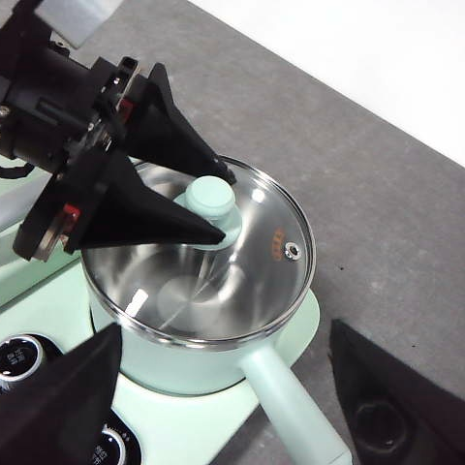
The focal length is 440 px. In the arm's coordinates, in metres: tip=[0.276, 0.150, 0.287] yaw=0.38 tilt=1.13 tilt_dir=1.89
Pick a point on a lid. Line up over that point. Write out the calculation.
Lid: pixel (270, 259)
Spot straight below the gripper: below the image
Offset right in the image ≈ 0.047 m
Offset up in the image ≈ 0.134 m
Image right, in the arm's axes = (cos(yaw), sin(yaw)) = (cos(0.38), sin(0.38)) = (0.929, 0.371)
Image up, in the arm's axes = (-sin(yaw), cos(yaw)) = (-0.371, 0.929)
Move = offset right * image right + offset up * image up = 0.047 * (0.929, 0.371) + 0.134 * (-0.371, 0.929) = (-0.006, 0.142) m
Target = tip + move = (0.276, 0.150) + (-0.006, 0.142) = (0.270, 0.292) m
Distance to move = sqrt((-0.006)^2 + 0.142^2) = 0.142 m
Lined up before the move (within 0.02 m)? 0.142 >= 0.02, so no
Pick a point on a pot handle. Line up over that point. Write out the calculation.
Pot handle: pixel (311, 441)
Spot straight below the gripper: below the image
Offset right in the image ≈ 0.067 m
Offset up in the image ≈ 0.020 m
Image right, in the arm's axes = (cos(yaw), sin(yaw)) = (cos(0.38), sin(0.38)) = (0.929, 0.371)
Image up, in the arm's axes = (-sin(yaw), cos(yaw)) = (-0.371, 0.929)
Move = offset right * image right + offset up * image up = 0.067 * (0.929, 0.371) + 0.020 * (-0.371, 0.929) = (0.055, 0.043) m
Target = tip + move = (0.276, 0.150) + (0.055, 0.043) = (0.331, 0.193) m
Distance to move = sqrt(0.055^2 + 0.043^2) = 0.070 m
Lined up before the move (within 0.02 m)? 0.070 >= 0.02, so no
